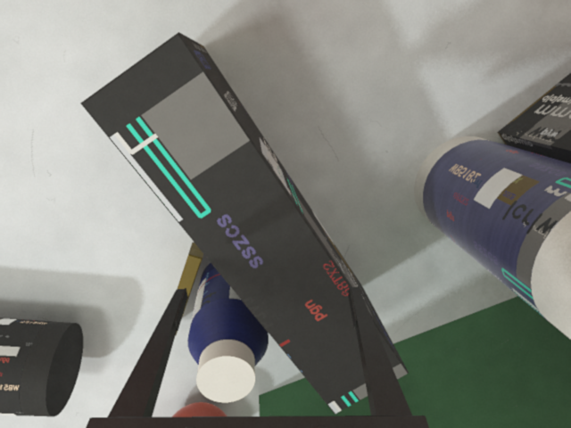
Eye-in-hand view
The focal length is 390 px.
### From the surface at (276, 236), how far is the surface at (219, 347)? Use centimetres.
7.0 centimetres

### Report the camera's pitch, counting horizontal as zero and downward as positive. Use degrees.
69 deg

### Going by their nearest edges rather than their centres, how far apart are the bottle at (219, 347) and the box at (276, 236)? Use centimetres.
0.8 centimetres

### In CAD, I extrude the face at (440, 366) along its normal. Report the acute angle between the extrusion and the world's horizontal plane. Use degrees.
0 deg

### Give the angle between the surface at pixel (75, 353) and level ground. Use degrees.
90 deg

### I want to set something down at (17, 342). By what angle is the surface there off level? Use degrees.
69 deg

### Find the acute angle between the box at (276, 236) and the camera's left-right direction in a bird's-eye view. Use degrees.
57 deg

